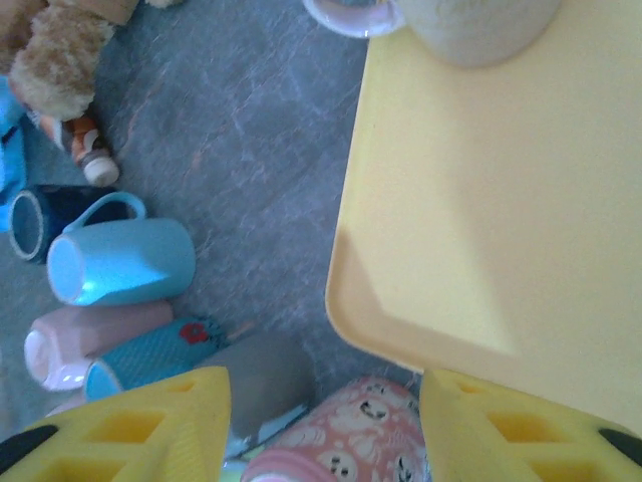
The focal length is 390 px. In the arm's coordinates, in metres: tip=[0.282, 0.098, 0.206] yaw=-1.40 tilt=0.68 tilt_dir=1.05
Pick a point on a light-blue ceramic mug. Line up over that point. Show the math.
Light-blue ceramic mug: at (120, 263)
Where the gripper would land: (480, 283)
Error right in the picture: about -0.274 m
Error up in the picture: about 0.005 m
Picture right, in the arm's axes = (cos(yaw), sin(yaw)) = (cos(-1.40), sin(-1.40)) = (0.170, -0.985)
Picture up, in the arm's axes = (-sin(yaw), cos(yaw)) = (0.985, 0.170)
Move = error right * picture right + error up * picture up = -0.274 * (0.170, -0.985) + 0.005 * (0.985, 0.170) = (-0.042, 0.271) m
New position = tip + move = (0.282, 0.098) + (-0.042, 0.271) = (0.240, 0.369) m
Length of the move = sqrt((-0.042)^2 + 0.271^2) = 0.274 m
Lined up before the move (within 0.02 m)? 0.274 >= 0.02, so no
